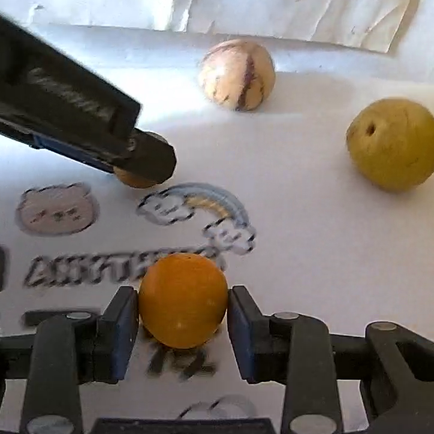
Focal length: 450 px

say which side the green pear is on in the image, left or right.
Right.
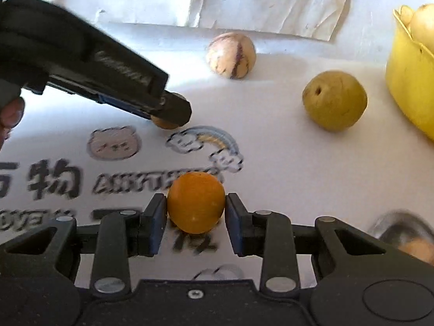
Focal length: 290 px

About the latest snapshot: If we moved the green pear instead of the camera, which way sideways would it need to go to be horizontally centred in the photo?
Left.
